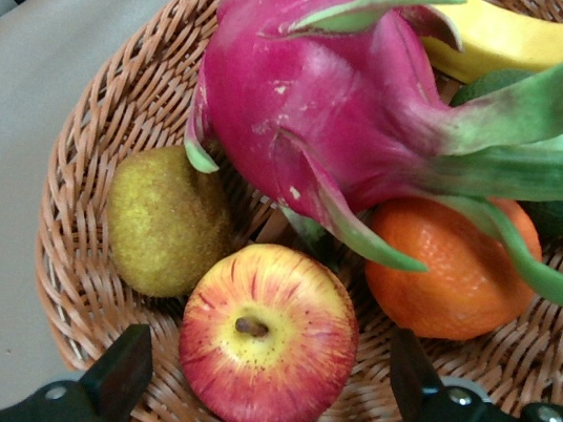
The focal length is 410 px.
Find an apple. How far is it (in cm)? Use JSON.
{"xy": [268, 338], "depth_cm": 15.0}
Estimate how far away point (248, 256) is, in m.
0.158
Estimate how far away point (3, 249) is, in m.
0.229
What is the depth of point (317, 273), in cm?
15.6
